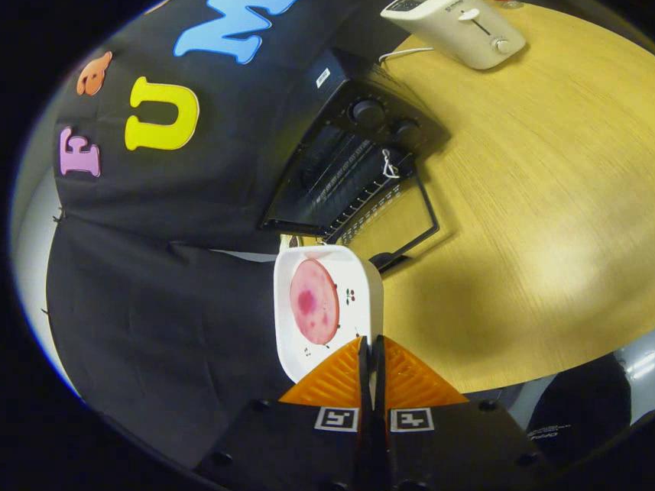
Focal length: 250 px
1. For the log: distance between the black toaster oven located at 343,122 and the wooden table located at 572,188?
25.8 cm.
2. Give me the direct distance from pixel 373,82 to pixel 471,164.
16.9 cm.
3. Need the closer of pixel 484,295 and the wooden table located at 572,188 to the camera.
The wooden table located at 572,188.
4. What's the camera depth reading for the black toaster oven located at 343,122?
24.6 cm.
